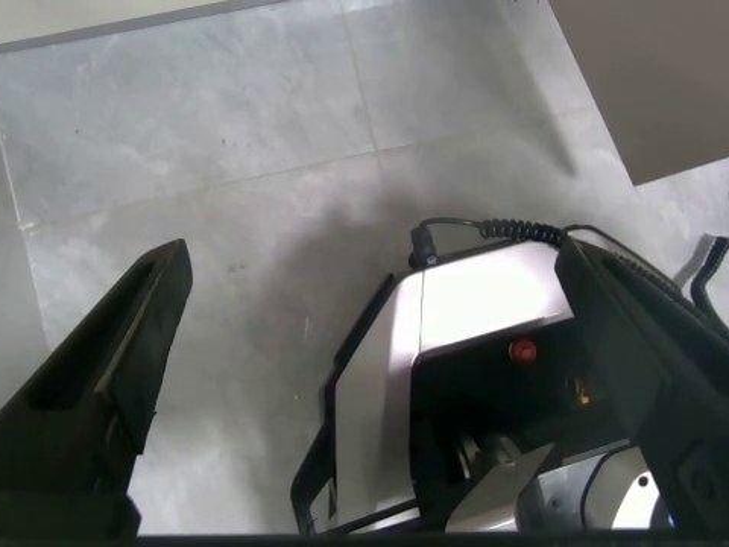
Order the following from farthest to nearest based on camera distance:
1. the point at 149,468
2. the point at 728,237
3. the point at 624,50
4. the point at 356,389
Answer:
the point at 728,237 → the point at 149,468 → the point at 624,50 → the point at 356,389

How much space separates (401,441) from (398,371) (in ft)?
0.26

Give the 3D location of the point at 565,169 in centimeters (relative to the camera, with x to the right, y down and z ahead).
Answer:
(33.8, -17.5, 85.9)

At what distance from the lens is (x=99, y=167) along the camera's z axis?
2.468ft

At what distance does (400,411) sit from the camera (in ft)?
1.80

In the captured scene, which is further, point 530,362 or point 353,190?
point 353,190

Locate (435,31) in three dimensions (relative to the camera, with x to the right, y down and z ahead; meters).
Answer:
(0.116, -0.404, 0.840)

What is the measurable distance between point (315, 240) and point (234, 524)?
0.46 meters

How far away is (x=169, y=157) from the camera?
2.523 feet

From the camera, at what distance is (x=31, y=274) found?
731 mm

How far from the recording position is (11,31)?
0.61 metres

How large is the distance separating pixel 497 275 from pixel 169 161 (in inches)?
20.90

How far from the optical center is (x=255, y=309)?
30.60 inches

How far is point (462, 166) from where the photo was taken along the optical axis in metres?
0.83

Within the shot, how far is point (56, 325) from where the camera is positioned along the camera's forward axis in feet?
2.40

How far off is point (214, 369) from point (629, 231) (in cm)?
72.9

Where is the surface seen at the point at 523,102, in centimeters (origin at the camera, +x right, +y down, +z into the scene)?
(26.5, -28.7, 85.4)

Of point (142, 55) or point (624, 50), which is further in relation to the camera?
point (142, 55)

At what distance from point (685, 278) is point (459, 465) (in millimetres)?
597

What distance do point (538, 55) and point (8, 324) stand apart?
3.029 feet

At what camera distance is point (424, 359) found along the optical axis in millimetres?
554

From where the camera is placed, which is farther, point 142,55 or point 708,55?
point 142,55

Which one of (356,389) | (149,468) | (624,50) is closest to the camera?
(356,389)
